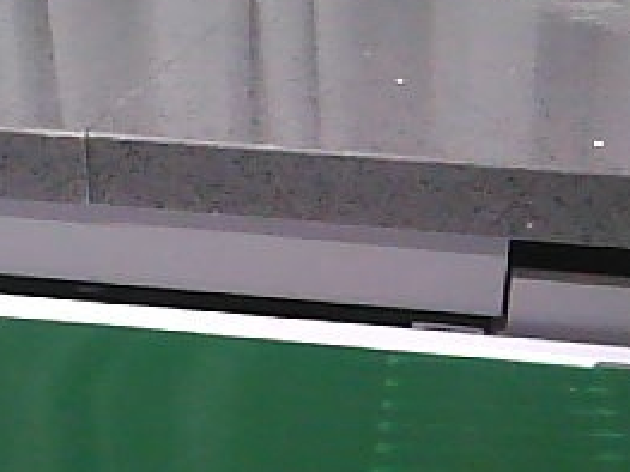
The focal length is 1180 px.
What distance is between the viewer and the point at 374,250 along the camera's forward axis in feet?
2.055

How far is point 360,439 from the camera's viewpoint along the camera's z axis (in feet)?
1.268

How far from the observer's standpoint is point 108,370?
1.395 ft

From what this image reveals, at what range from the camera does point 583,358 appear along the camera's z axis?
60.3 centimetres

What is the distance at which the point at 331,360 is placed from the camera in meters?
0.438

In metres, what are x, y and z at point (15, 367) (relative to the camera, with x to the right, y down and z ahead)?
(-0.108, 0.048, 0.425)

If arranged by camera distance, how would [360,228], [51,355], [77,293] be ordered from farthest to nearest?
1. [77,293]
2. [360,228]
3. [51,355]

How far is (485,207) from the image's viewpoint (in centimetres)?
59.5

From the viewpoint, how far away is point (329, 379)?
0.422 metres

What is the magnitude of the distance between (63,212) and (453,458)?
0.331 meters

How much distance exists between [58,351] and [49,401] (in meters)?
0.038

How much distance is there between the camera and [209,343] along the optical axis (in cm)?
44.8

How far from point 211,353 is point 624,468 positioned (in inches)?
6.09

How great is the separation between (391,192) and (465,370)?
0.182 metres

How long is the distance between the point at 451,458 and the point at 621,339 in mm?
277

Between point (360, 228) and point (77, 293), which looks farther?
point (77, 293)

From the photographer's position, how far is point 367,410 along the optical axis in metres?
0.403

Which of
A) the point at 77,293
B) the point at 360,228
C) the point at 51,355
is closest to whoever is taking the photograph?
the point at 51,355

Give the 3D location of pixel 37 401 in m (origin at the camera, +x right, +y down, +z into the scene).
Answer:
(-0.095, 0.057, 0.403)

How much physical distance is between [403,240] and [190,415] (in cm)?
25.0

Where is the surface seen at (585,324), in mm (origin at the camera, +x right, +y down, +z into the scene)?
(144, 47, 626)
